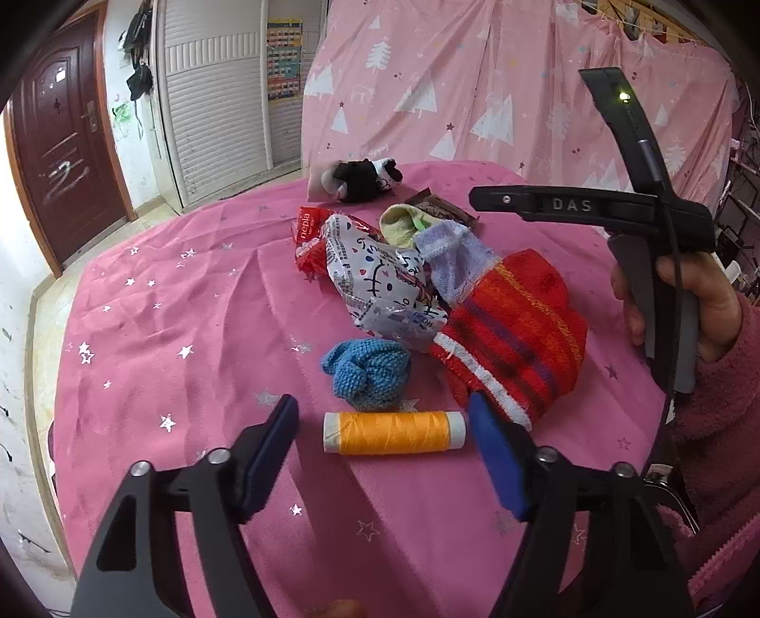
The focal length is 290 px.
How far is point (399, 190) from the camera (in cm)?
28.3
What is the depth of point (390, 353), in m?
0.119
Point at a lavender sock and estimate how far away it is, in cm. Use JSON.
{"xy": [454, 259], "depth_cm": 14.7}
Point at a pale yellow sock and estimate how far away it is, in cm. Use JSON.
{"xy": [399, 226], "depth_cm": 19.1}
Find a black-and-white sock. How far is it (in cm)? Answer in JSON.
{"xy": [364, 178], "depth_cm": 23.7}
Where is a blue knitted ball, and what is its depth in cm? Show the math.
Pixel: (368, 373)
Edges: (324, 372), (409, 376)
Span in the image = √((409 − 324)² + (376 − 372)²) = 85 px
Actual span ≈ 3.6 cm
Depth = focal length × actual span / span in the image = 290 × 3.6 / 85 = 12.3 cm
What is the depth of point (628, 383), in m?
0.145
